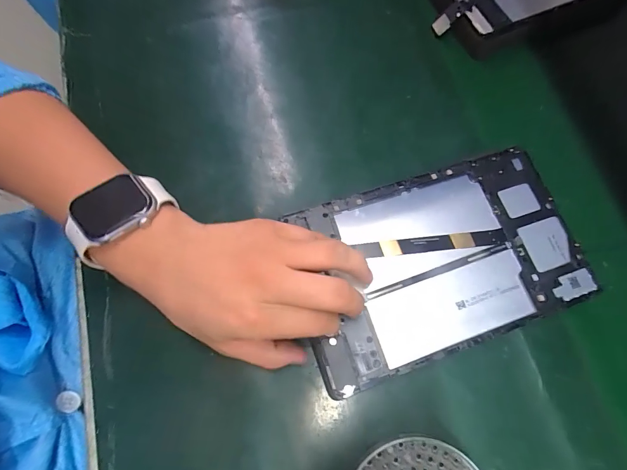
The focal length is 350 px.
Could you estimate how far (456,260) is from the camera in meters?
0.29

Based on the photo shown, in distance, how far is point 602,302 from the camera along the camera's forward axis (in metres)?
0.65

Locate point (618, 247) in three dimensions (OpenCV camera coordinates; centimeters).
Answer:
(56.5, 2.4, 60.0)

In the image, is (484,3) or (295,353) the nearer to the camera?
(295,353)

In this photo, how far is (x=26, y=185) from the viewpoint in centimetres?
27.4

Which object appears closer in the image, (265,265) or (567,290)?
(265,265)

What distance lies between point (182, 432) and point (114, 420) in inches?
1.92

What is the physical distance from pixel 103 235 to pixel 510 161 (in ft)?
1.09

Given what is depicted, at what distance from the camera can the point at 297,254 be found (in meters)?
0.23

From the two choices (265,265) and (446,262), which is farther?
(446,262)

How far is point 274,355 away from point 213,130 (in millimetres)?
228

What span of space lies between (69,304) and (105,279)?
3.69 inches

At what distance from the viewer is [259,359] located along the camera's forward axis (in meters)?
0.26

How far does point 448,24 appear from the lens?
388mm

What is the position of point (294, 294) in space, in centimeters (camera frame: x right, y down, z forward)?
(-1.1, 3.7, 22.1)

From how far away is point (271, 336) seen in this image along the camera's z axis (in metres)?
0.23

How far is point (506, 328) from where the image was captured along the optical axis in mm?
272

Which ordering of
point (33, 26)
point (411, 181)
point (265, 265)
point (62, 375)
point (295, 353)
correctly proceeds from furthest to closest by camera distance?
point (33, 26) > point (62, 375) > point (411, 181) > point (295, 353) > point (265, 265)

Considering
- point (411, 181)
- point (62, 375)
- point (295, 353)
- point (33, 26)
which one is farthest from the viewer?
point (33, 26)

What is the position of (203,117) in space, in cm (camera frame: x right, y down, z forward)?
(-10.8, -11.7, 36.6)

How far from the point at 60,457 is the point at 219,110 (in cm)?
34.9

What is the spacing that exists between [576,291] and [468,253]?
3.76 inches

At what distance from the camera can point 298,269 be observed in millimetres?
234
